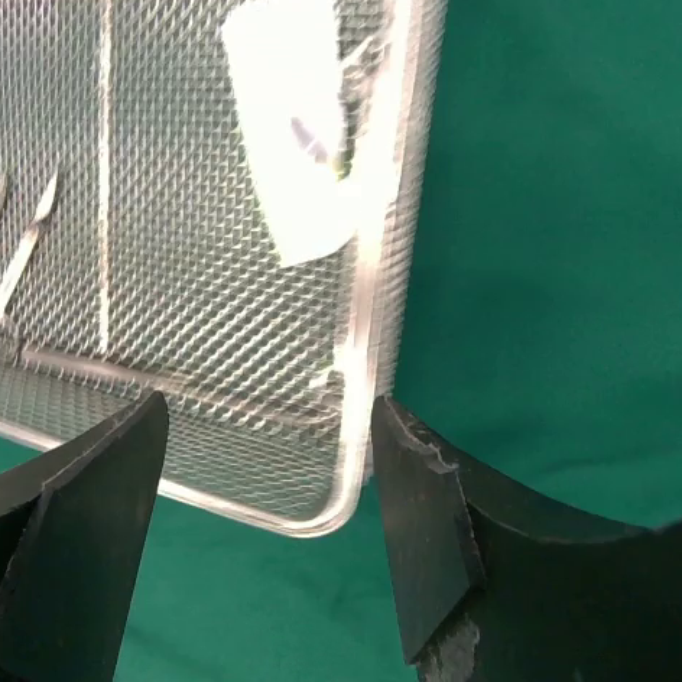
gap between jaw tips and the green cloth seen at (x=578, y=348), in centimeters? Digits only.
15.2
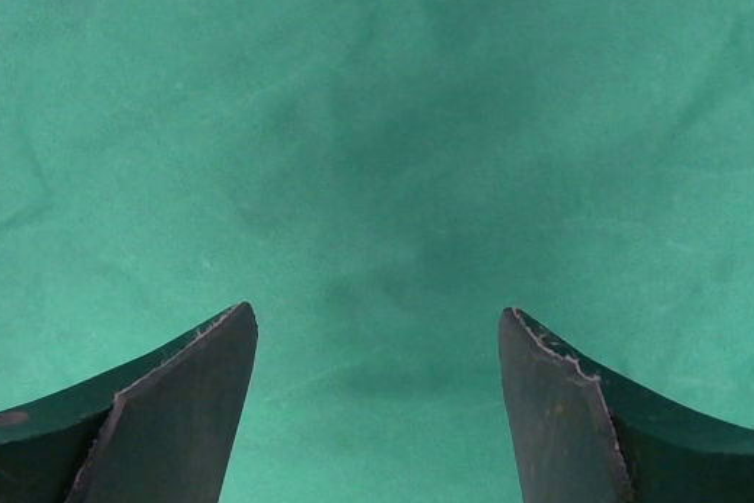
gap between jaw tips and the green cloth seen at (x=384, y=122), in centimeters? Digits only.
6.1
